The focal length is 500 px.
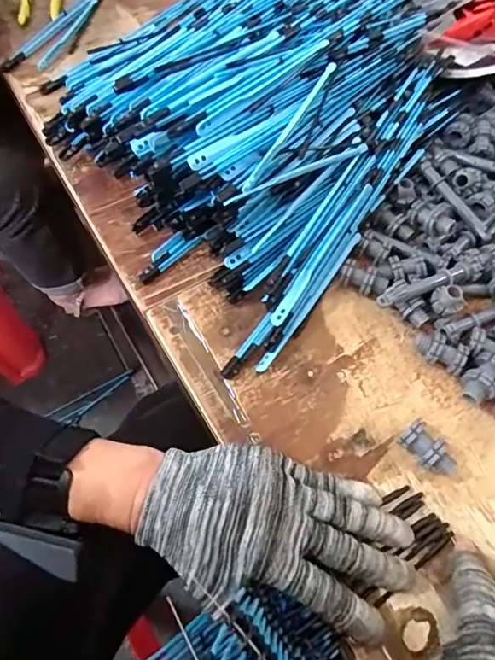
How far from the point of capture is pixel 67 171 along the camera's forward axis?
469 mm

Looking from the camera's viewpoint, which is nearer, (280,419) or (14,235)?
(280,419)

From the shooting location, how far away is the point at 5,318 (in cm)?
112.8

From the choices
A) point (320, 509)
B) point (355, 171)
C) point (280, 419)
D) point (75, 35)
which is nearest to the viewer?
point (320, 509)

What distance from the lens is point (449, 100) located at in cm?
47.2

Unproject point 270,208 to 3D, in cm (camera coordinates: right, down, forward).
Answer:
(1.9, -10.3, 41.1)

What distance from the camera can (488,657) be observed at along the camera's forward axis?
0.844 ft

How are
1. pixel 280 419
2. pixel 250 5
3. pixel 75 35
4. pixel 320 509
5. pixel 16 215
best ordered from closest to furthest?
pixel 320 509 → pixel 280 419 → pixel 250 5 → pixel 75 35 → pixel 16 215

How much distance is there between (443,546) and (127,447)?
216 millimetres

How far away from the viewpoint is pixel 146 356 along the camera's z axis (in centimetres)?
107.7

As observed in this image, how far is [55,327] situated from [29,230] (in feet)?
1.831

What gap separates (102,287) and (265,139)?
72.9 centimetres

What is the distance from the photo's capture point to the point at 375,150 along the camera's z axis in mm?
427

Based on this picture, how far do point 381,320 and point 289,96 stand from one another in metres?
0.200

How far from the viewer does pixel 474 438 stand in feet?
1.232

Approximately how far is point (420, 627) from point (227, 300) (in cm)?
24.7

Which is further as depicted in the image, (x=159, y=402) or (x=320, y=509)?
(x=159, y=402)

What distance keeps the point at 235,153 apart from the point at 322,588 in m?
0.292

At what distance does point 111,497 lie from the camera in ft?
1.102

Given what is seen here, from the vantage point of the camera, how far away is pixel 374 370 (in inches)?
15.56

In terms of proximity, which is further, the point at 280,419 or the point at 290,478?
the point at 280,419

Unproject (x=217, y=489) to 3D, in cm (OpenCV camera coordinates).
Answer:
(-1.9, 9.6, 32.3)

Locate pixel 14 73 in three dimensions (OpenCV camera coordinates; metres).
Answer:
(-0.265, -0.293, 0.532)
